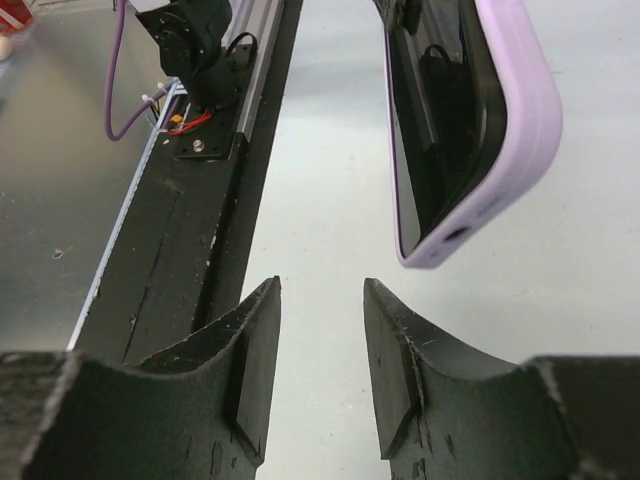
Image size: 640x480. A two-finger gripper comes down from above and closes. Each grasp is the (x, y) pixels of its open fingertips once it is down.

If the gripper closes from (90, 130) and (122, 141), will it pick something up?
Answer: No

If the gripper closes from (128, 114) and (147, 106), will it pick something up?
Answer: No

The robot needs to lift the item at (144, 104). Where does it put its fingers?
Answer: [[128, 137], [147, 129]]

